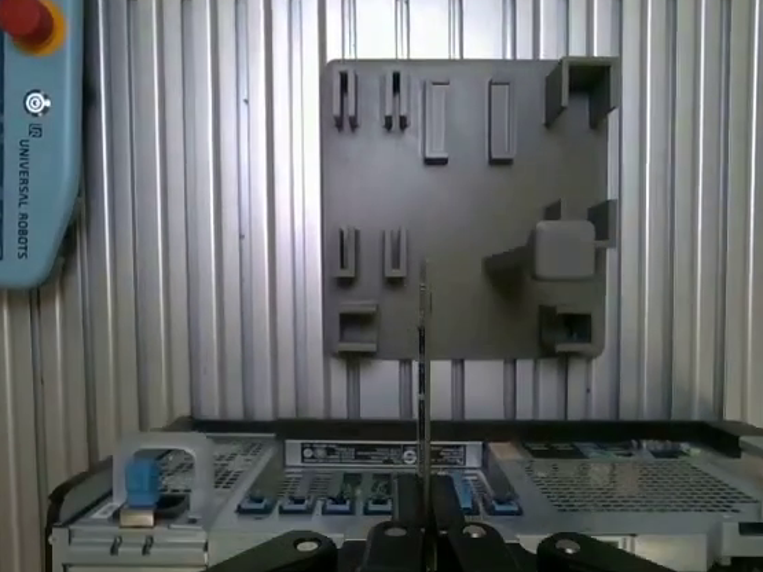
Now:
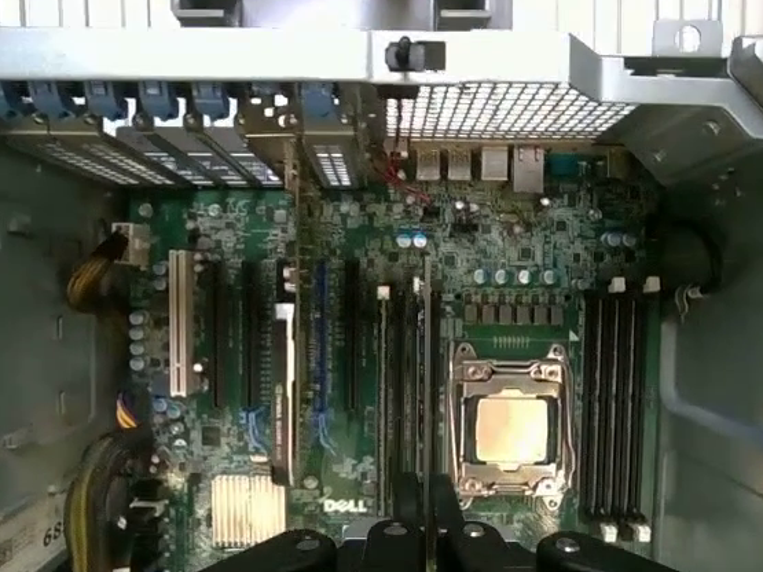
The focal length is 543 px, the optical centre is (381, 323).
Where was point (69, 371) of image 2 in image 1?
out of view
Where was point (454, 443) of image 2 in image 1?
out of view
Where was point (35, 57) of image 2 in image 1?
hidden
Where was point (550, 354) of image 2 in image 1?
out of view
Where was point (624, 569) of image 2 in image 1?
on the gripper
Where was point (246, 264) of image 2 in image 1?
hidden
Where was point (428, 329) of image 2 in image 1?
out of view
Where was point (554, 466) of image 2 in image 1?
out of view
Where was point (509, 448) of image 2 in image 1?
out of view
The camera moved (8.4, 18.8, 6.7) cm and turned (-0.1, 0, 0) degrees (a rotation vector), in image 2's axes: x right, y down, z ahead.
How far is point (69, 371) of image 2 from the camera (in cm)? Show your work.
Match in image 1: out of view, so can't triangulate
Estimated depth ≈ 27.8 cm
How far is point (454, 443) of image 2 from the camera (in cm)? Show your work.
Match in image 1: out of view, so can't triangulate
Estimated depth ≈ 32.6 cm
